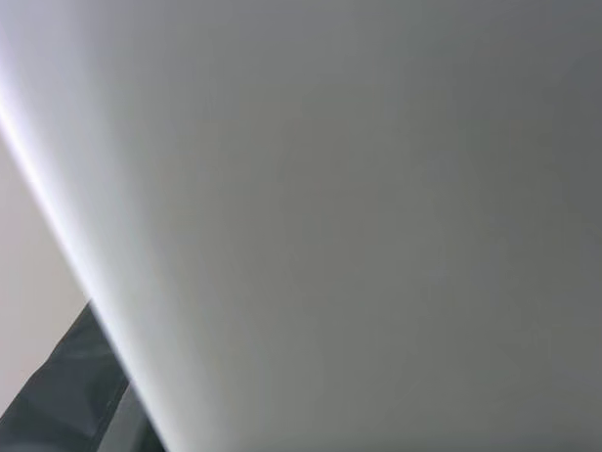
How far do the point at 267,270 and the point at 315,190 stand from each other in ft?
0.06

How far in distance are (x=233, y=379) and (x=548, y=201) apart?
0.07 metres

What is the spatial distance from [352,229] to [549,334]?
44 millimetres

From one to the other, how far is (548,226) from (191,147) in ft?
0.23

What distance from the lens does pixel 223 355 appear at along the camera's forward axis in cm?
9.0

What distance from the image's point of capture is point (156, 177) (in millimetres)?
83

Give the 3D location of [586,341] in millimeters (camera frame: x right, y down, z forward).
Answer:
(54, 22, 74)

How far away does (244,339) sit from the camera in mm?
87

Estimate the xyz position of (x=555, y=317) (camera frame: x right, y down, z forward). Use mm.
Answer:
(49, 18, 76)

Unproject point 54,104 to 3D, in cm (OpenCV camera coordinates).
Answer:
(-2.6, -1.3, 4.2)

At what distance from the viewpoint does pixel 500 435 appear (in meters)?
0.09

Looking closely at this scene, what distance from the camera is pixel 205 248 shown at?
3.25 inches

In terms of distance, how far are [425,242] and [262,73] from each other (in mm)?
45

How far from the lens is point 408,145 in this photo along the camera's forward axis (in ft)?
0.24

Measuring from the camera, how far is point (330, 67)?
7.1cm

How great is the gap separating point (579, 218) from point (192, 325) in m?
0.08

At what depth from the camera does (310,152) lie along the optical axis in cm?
7.7

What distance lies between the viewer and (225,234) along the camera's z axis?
0.267 feet
